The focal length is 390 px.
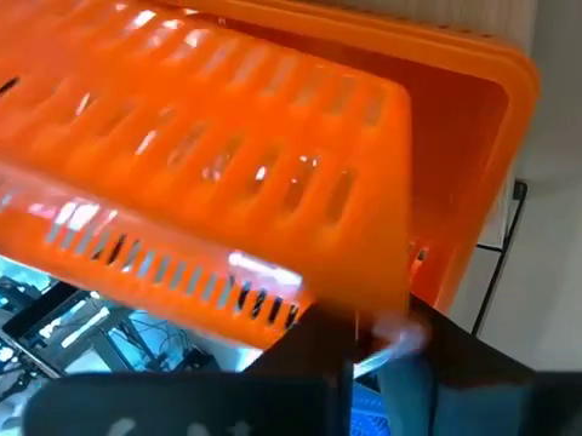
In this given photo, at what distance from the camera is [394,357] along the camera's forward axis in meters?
0.075

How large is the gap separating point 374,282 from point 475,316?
21.9 centimetres

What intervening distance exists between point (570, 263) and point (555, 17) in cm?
12.6

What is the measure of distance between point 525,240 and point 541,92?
84 millimetres

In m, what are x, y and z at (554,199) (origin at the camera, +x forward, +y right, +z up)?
(0.185, 0.132, 0.009)

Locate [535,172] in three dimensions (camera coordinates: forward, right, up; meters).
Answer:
(0.183, 0.121, 0.023)

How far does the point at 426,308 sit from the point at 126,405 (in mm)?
61

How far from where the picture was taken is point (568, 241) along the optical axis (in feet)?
0.631

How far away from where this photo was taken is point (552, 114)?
16.4 cm

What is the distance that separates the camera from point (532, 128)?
173 mm

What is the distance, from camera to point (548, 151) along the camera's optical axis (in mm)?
174

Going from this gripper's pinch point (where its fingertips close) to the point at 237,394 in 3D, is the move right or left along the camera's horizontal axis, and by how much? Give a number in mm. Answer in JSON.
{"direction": "left", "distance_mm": 25}

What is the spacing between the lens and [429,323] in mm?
72

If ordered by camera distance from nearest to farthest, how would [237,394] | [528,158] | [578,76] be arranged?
[237,394]
[578,76]
[528,158]

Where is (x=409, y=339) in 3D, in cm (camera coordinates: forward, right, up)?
(6.7, 2.1, -2.1)

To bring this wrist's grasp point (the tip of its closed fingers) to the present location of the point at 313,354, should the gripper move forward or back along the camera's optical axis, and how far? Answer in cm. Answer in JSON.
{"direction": "back", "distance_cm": 4.6}

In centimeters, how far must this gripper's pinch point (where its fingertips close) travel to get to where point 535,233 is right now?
14.7

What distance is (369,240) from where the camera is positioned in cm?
8.1

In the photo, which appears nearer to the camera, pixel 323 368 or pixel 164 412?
pixel 164 412

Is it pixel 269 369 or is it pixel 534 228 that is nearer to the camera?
pixel 269 369

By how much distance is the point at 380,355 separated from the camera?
0.274ft

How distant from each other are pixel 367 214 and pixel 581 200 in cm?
15.6

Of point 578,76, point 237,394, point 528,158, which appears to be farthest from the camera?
point 528,158

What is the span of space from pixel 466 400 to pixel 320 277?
40 mm

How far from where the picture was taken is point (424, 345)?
0.210ft

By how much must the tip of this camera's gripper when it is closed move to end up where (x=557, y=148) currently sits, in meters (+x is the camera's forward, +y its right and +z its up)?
(0.063, 0.103, 0.052)
